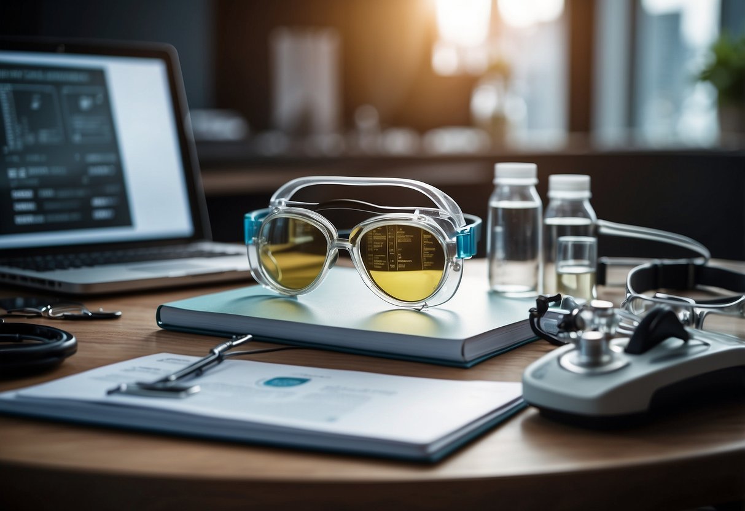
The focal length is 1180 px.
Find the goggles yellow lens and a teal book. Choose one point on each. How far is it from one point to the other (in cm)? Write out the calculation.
Goggles yellow lens: at (403, 261), depth: about 81.3 cm
Teal book: at (362, 321), depth: about 77.3 cm
Offset across the image: about 4.8 cm
Depth offset = 81.3 - 77.3 = 4.0 cm
Distance = sqrt(offset across the image^2 + depth offset^2) = sqrt(4.8^2 + 4.0^2) = 6.2 cm
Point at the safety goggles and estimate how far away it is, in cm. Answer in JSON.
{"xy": [371, 242], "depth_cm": 82.3}
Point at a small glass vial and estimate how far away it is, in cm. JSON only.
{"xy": [514, 230], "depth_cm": 97.2}
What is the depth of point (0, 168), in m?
1.071
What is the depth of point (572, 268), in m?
0.938
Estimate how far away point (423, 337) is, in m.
0.731
